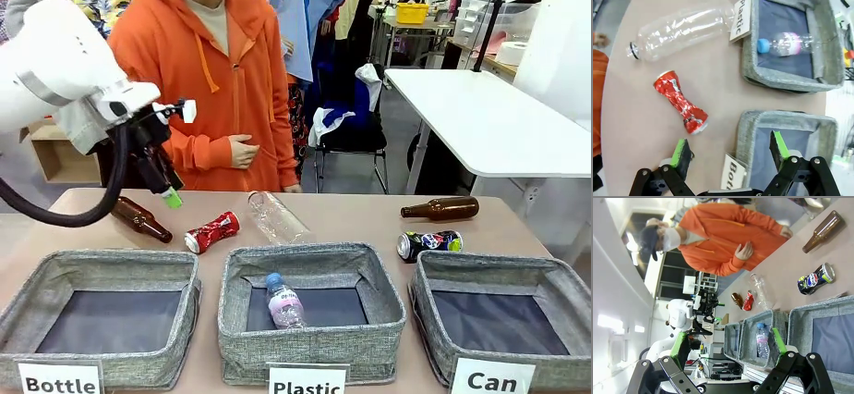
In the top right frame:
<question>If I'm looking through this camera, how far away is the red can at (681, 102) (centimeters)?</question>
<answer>It's 26.0 centimeters away.</answer>
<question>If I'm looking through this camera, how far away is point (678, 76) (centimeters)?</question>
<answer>It's 30.5 centimeters away.</answer>
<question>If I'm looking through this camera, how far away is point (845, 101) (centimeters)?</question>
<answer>It's 123.6 centimeters away.</answer>
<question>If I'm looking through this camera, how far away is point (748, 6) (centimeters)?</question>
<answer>It's 26.4 centimeters away.</answer>
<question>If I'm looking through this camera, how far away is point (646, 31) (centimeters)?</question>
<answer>It's 29.7 centimeters away.</answer>
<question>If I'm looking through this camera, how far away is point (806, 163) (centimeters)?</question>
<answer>It's 9.2 centimeters away.</answer>
